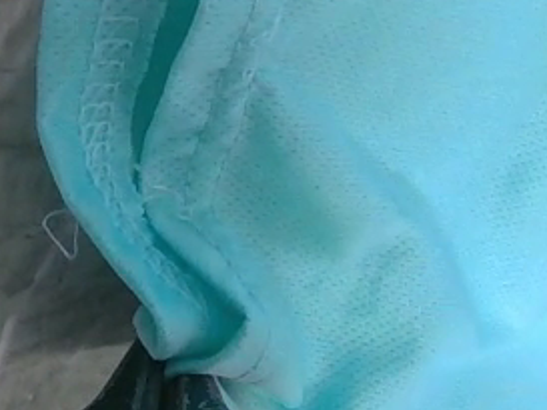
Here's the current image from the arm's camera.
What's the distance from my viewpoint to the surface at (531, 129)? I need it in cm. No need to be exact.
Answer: 16 centimetres
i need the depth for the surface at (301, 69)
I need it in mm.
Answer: 136 millimetres
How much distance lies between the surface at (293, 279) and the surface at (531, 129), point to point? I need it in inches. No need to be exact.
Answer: 2 inches
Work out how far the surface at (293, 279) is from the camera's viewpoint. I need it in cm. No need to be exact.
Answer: 15 centimetres
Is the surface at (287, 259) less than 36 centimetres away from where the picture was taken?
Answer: yes
